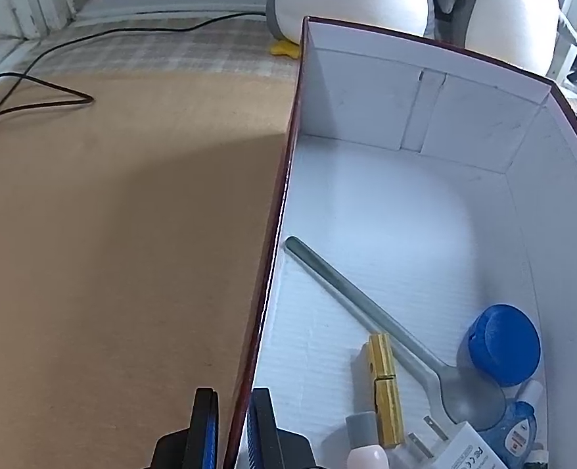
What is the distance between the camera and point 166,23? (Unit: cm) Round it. 46 cm
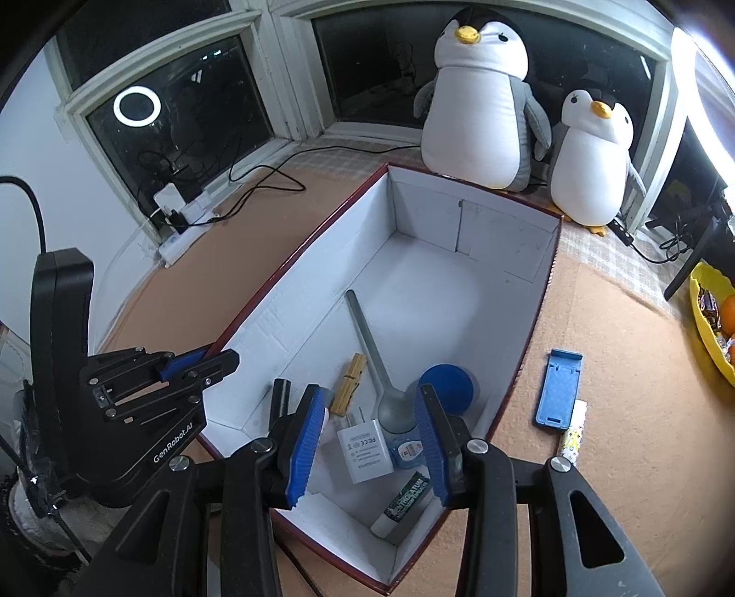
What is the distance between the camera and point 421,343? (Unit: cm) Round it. 27 cm
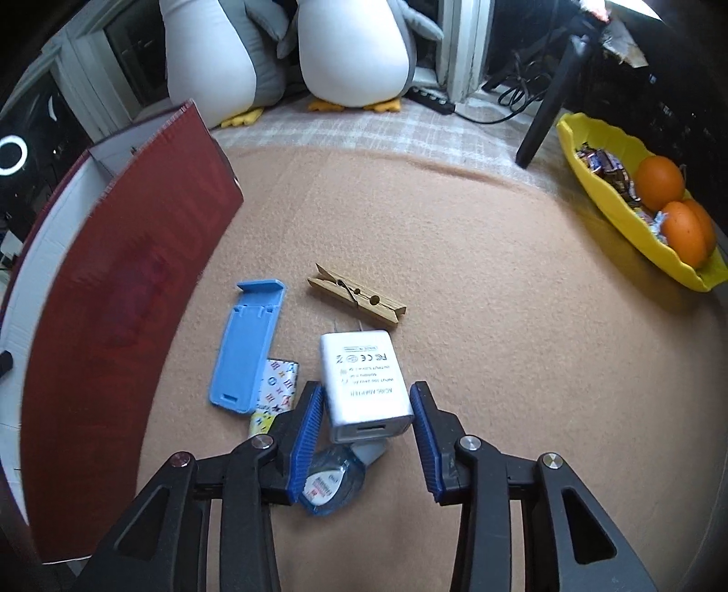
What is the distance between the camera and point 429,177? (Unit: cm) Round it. 20 cm
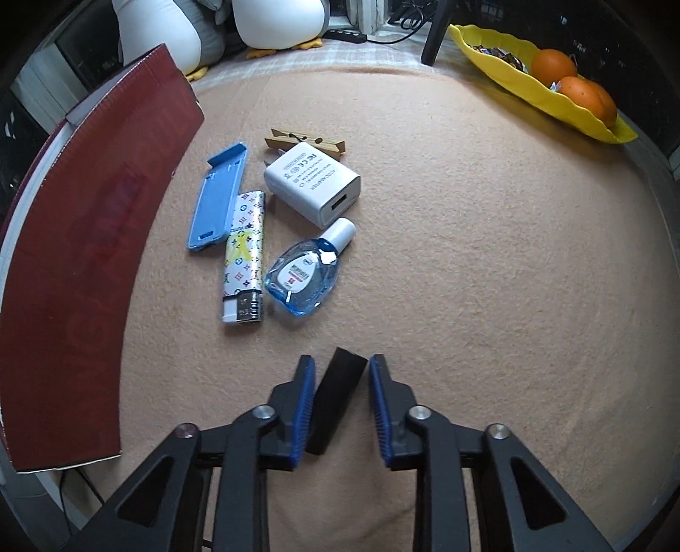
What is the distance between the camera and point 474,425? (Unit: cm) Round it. 11 cm
